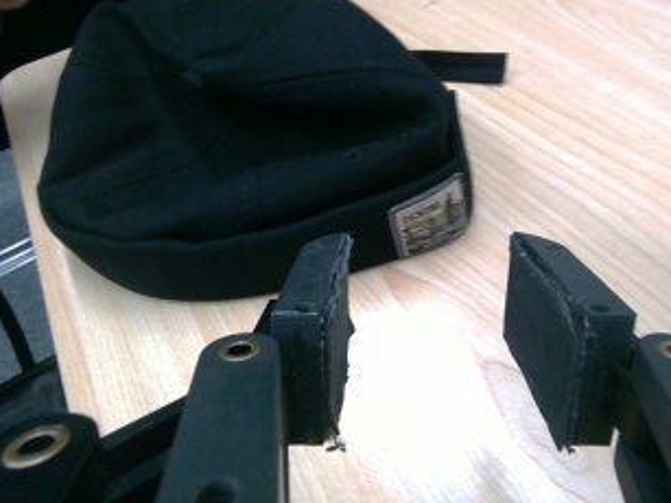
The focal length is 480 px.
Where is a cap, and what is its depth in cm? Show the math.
Pixel: (254, 132)
Opposite edges: (49, 142), (462, 142)
Size in pixels = 462 - 49 = 413 px
True size ≈ 17.2 cm
Distance from the camera = focal length * true size / size in pixels = 480 * 17.2 / 413 = 20.0 cm
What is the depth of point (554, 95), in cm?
26.3
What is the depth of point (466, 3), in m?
0.348
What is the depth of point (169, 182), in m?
0.187
